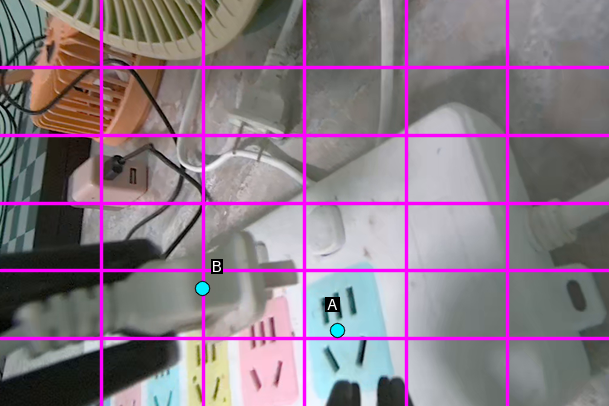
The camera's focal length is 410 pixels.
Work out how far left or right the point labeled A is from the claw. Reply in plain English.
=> Lining my fingers up with the point labeled A takes a sideways move of 8 millimetres to the left.
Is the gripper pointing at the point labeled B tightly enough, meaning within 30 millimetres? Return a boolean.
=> false
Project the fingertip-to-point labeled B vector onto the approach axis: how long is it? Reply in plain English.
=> The approach-axis offset between the TCP and the point labeled B is 7 millimetres.
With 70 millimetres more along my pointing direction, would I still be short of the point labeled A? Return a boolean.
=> false
